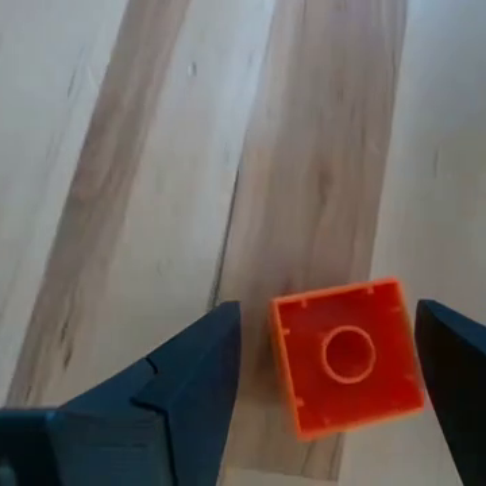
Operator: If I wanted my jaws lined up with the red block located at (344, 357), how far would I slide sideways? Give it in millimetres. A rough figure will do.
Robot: Right: 2 mm
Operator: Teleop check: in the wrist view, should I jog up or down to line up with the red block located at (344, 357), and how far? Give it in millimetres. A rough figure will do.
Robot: Down: 6 mm
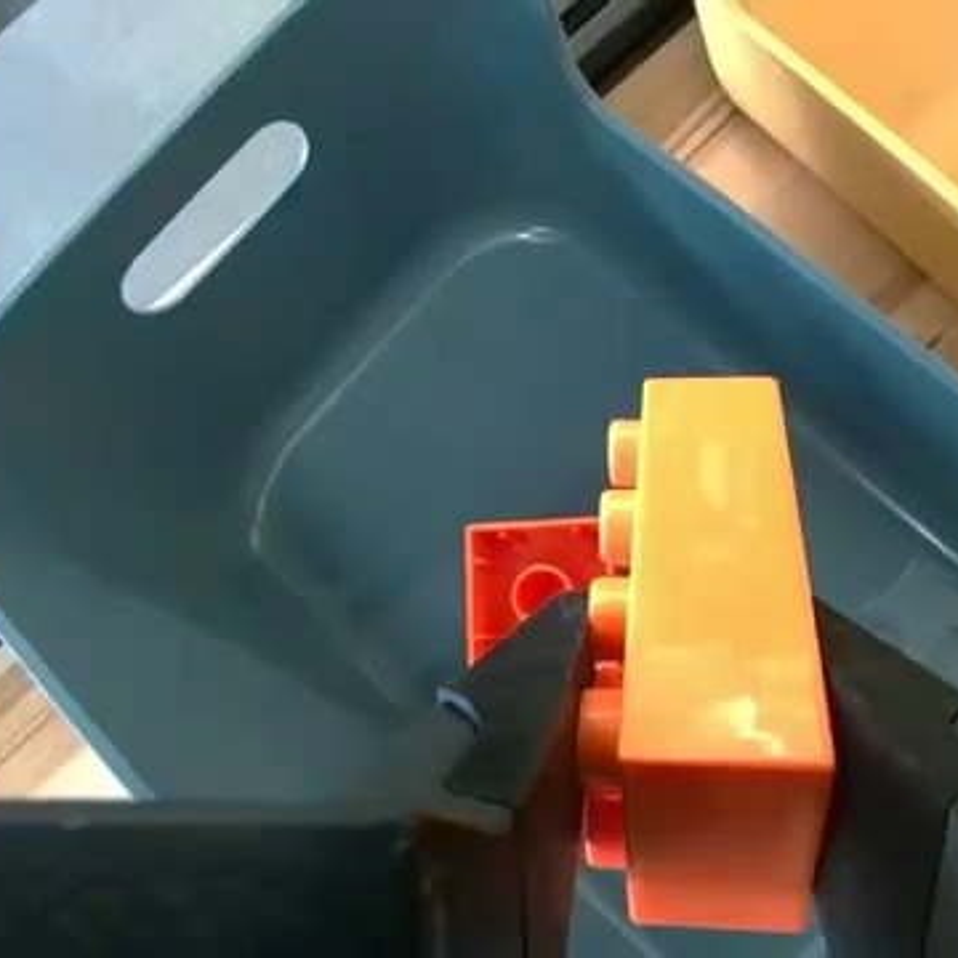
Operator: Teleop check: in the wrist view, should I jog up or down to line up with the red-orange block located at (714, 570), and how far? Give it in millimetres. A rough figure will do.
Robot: Up: 16 mm
